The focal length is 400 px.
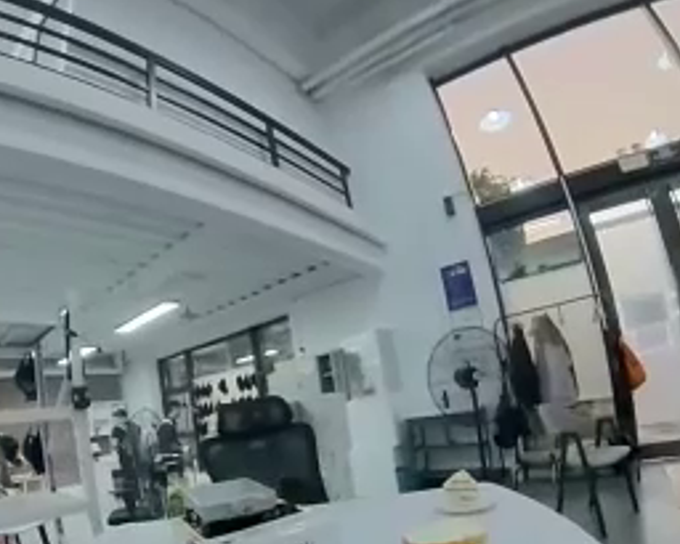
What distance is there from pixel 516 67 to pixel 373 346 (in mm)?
3484

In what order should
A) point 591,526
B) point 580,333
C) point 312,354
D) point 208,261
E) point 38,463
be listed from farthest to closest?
point 312,354, point 208,261, point 580,333, point 591,526, point 38,463

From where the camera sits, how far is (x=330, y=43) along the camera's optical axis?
529.1 cm

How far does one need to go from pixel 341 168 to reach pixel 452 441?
326.6cm

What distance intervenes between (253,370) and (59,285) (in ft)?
9.233

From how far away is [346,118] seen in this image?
17.087 ft

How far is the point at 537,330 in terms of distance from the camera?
345.9 cm

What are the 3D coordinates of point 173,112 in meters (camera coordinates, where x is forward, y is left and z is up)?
(2.905, 1.215, 1.270)

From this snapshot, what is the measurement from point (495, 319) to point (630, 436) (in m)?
1.642

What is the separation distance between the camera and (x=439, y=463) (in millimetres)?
3632

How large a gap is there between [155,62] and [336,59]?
115.93 inches

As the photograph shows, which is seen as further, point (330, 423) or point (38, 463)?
point (330, 423)

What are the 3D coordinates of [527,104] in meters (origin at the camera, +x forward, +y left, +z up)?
(4.264, -2.020, 1.834)

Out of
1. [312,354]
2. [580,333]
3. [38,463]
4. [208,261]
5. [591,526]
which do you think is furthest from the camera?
[312,354]

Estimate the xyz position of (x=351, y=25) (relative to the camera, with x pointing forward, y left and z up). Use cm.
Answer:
(516.3, -24.4, 326.7)

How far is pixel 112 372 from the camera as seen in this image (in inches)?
183.09

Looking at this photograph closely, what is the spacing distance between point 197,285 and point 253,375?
1.567 m

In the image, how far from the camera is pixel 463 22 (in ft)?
14.425

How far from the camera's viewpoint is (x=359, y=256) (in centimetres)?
414.2

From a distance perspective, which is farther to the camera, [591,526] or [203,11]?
[203,11]

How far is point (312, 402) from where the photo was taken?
4.157 meters

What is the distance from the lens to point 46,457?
163.0 cm
